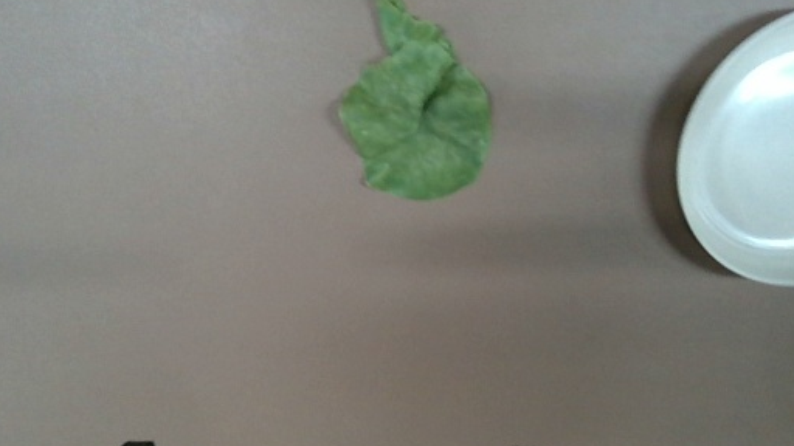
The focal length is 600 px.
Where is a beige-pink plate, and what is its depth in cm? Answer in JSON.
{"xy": [787, 168], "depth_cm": 43.4}
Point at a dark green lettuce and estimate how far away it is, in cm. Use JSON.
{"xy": [417, 121], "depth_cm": 41.6}
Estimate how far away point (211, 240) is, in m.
0.454
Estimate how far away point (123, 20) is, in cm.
40.8
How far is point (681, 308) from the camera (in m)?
0.477
